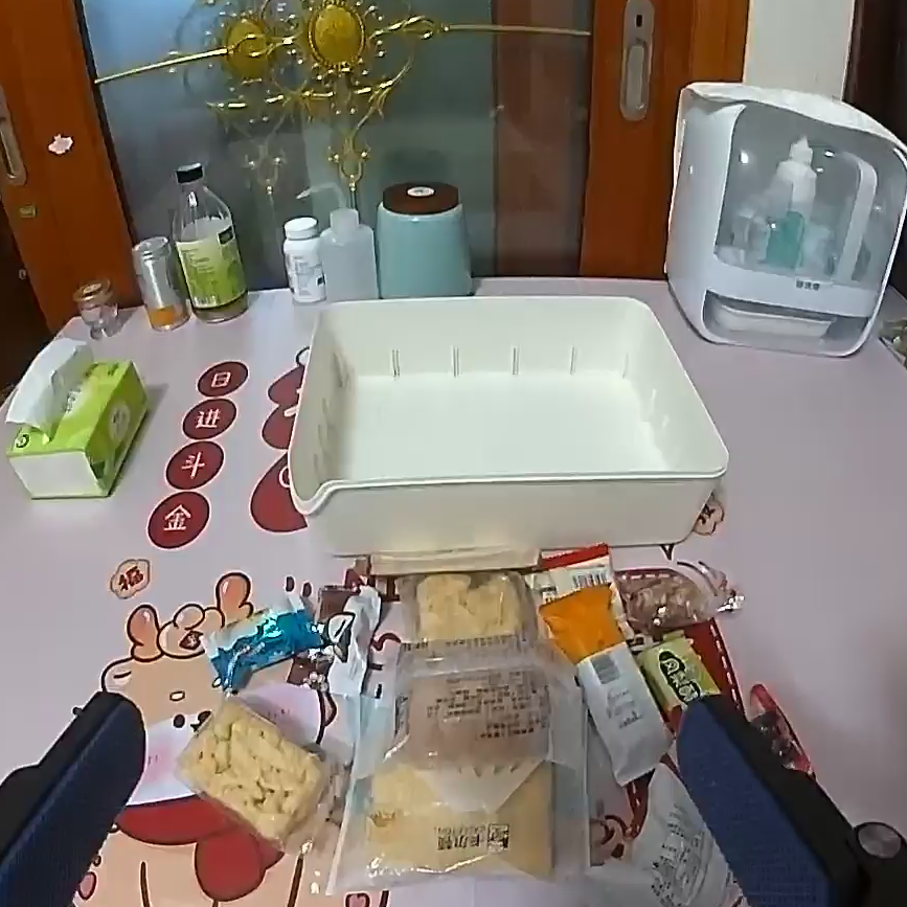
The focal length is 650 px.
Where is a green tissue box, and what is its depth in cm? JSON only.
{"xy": [80, 458], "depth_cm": 51.7}
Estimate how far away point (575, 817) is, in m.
0.336
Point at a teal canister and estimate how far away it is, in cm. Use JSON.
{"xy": [422, 222], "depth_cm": 64.9}
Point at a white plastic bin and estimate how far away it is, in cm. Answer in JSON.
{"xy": [469, 421], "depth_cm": 59.4}
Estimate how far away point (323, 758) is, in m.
0.385
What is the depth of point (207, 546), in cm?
50.9
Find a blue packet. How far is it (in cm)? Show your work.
Pixel: (277, 633)
Edges: (213, 667), (310, 615)
Size in the image = √((310 − 213)² + (667 − 615)²) = 110 px
True size ≈ 7.6 cm
Distance = focal length × true size ÷ size in the image = 650 × 7.6 ÷ 110 = 44.9 cm
